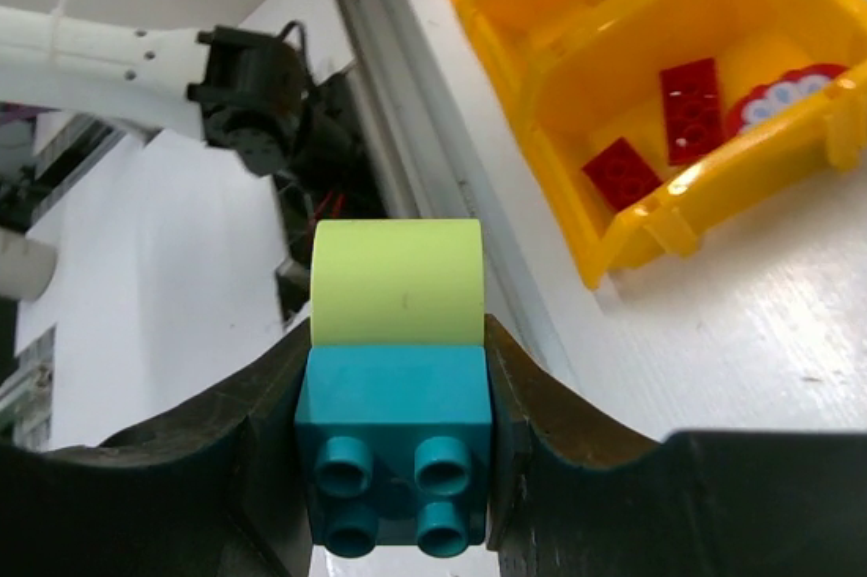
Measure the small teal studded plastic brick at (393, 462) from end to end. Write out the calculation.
True span: about 3.4 cm
Opposite edges: (393, 347), (393, 544)
Span in the image = 544 - 347 = 197 px
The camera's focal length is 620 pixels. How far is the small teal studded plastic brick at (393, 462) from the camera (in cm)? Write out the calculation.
Distance from the camera = focal length * true span / span in the image = 620 * 3.4 / 197 = 10.7 cm
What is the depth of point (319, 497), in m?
0.10
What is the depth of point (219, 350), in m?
0.57
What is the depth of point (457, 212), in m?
0.47
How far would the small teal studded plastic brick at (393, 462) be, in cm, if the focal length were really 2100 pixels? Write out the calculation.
Distance from the camera = focal length * true span / span in the image = 2100 * 3.4 / 197 = 36.2 cm
